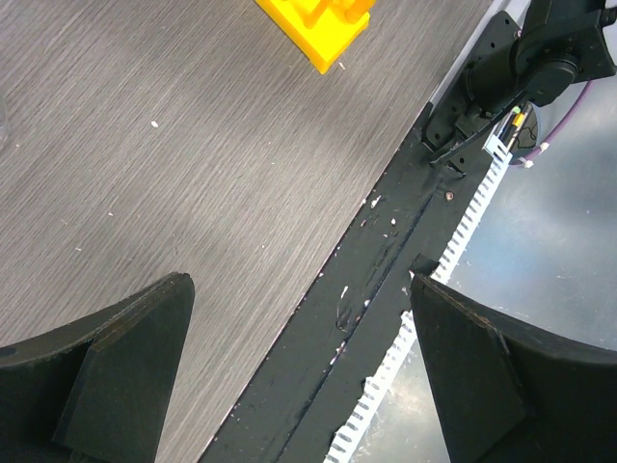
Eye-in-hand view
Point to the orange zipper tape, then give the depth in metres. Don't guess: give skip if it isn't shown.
skip

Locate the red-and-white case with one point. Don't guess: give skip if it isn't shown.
skip

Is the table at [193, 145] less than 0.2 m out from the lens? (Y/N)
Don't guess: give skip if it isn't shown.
N

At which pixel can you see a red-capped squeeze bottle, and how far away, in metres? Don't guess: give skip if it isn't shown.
skip

